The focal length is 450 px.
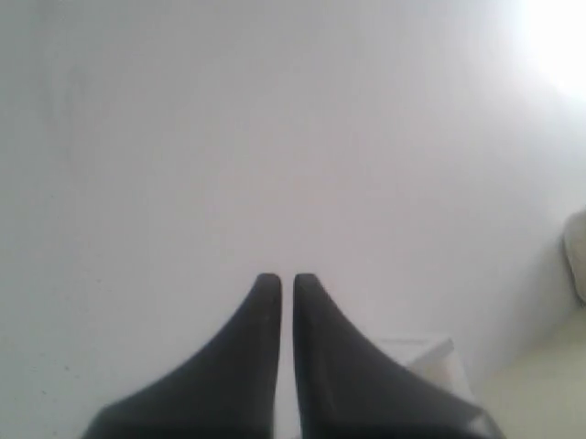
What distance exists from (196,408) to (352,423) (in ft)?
0.065

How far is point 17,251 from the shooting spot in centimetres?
52.1

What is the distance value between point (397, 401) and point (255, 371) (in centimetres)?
2.3

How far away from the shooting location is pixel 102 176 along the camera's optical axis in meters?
0.565

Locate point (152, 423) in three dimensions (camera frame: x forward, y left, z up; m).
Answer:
(0.052, 0.016, -0.025)

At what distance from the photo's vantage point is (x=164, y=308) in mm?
564

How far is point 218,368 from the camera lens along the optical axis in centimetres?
7.0

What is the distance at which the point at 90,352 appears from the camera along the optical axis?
527mm

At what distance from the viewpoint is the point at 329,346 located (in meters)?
0.076

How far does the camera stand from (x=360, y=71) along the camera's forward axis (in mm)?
723

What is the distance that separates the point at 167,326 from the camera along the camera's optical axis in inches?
22.07

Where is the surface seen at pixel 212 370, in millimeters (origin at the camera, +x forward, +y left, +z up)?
(69, 12, -26)

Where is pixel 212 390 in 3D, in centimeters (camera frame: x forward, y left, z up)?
(6.2, 1.1, -2.6)

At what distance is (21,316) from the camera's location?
51.1 centimetres
